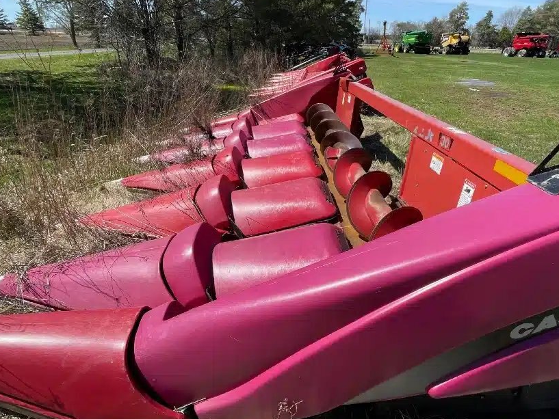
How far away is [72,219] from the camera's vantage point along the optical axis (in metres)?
2.57

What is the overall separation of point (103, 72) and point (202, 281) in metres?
7.08

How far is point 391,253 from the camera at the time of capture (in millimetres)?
1187

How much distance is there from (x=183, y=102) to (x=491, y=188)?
4.37 meters

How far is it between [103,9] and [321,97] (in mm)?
8499

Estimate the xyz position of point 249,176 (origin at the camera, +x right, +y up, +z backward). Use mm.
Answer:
(-200, 228, -2732)

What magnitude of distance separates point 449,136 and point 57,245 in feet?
7.92

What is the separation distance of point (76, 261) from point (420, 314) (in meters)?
1.69

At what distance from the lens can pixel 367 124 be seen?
265 inches

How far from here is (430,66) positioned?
22.1m

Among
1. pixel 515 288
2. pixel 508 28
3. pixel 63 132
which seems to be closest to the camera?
pixel 515 288

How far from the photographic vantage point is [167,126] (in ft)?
16.0

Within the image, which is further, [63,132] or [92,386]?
[63,132]

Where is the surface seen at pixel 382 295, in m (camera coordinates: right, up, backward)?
(0.31, -0.25, -1.16)

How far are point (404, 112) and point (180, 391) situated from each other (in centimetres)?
231

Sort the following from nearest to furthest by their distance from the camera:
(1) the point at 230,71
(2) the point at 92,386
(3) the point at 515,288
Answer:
(3) the point at 515,288 → (2) the point at 92,386 → (1) the point at 230,71

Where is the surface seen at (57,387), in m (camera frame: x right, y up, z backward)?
(-0.73, -0.59, -1.40)

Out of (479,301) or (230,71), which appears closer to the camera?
(479,301)

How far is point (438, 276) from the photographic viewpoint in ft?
3.67

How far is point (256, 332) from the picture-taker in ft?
4.18

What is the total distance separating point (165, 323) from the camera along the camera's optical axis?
1.37m

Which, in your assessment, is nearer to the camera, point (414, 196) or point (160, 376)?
point (160, 376)

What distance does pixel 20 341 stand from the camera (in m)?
1.44
